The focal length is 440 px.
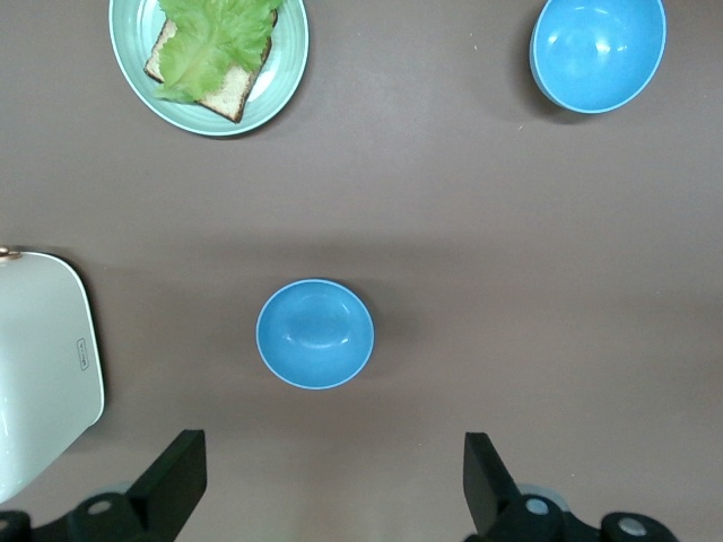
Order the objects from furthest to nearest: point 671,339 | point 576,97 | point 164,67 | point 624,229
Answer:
point 671,339 > point 624,229 > point 576,97 > point 164,67

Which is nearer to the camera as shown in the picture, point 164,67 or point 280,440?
point 164,67

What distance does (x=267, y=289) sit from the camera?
0.53 m

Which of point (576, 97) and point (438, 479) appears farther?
point (438, 479)

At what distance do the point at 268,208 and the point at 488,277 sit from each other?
277mm

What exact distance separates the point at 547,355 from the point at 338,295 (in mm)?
285

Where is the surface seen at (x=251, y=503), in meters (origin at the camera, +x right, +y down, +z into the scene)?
(-0.161, 0.322, 0.616)

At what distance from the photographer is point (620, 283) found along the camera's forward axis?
1.791ft

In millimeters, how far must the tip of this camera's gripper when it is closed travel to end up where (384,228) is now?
374

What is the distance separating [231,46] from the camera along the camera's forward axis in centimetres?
43.7

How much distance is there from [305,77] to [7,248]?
0.40 m

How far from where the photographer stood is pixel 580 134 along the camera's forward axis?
19.53 inches

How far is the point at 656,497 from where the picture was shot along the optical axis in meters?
0.64

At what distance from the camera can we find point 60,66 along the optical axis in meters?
0.46

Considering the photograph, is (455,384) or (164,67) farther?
(455,384)

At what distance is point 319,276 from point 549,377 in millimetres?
332

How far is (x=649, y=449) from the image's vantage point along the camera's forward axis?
61.4cm

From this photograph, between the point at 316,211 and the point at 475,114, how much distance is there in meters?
0.21

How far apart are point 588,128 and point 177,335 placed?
547 millimetres

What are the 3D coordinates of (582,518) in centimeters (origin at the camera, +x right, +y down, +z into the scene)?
(32.1, 35.9, 64.0)

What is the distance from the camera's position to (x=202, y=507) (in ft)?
2.02

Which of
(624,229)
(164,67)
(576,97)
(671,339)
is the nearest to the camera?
(164,67)

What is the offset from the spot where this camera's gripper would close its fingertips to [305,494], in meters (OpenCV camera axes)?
(-0.074, 0.246, 0.451)

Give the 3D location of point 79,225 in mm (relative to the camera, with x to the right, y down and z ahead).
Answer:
(-332, -59, 505)

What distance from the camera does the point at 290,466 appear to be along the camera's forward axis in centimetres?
60.2

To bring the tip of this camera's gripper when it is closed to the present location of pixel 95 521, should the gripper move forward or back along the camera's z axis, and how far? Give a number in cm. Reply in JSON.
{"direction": "back", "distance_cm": 6.6}

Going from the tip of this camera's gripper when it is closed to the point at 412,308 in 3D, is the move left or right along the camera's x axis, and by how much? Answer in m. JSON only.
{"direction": "right", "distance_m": 0.070}
